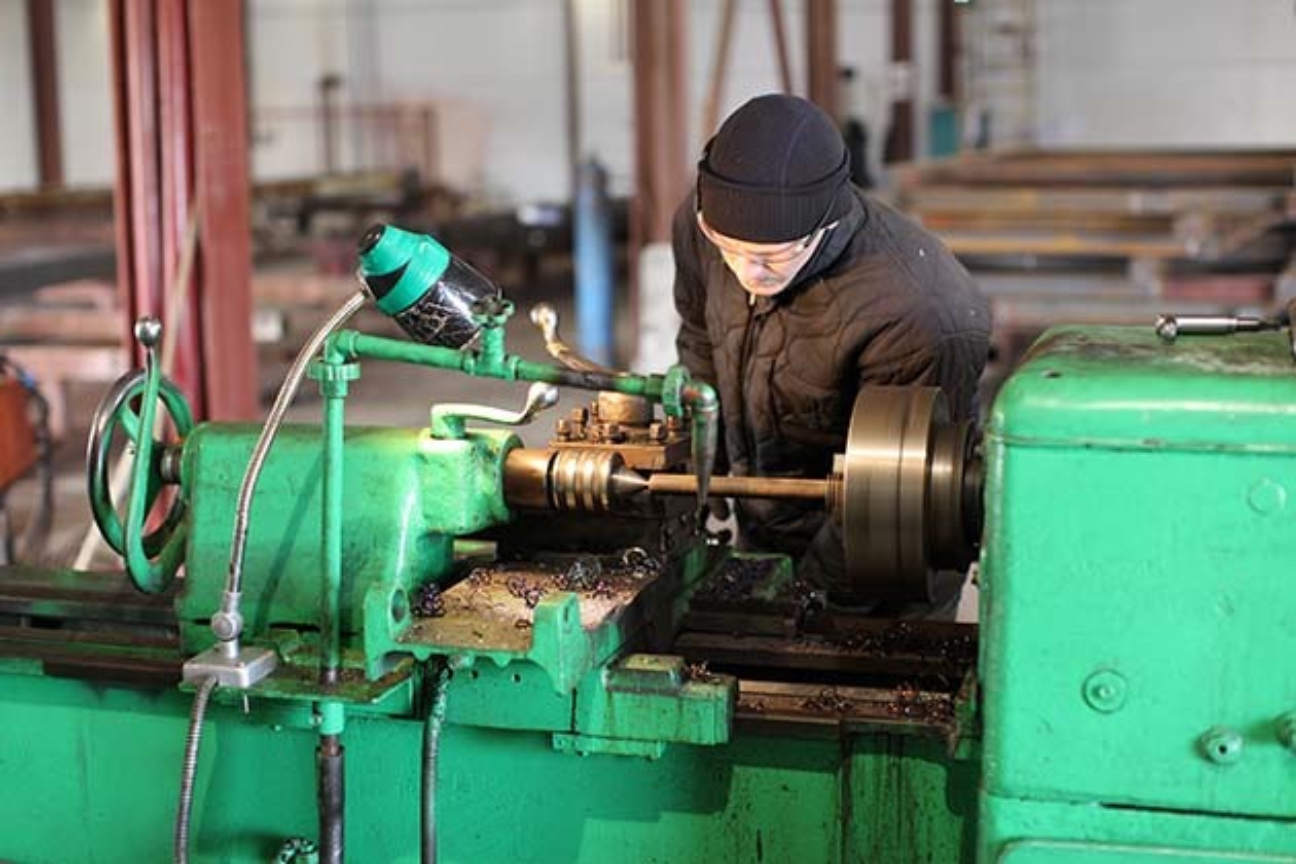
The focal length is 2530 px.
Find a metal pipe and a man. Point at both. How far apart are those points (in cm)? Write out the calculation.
Metal pipe: pixel (254, 472), depth ≈ 350.3 cm
Man: pixel (813, 317), depth ≈ 446.7 cm
Offset across the image ≈ 87.7 cm
Depth offset = 446.7 - 350.3 = 96.4 cm
Total distance = sqrt(offset across the image^2 + depth offset^2) = sqrt(87.7^2 + 96.4^2) = 130.3 cm
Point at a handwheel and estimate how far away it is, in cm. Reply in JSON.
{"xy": [145, 470], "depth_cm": 384.7}
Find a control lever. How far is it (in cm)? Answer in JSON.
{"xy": [490, 414], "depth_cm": 368.7}
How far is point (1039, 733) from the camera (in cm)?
330.8
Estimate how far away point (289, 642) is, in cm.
368.5
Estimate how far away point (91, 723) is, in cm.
391.3
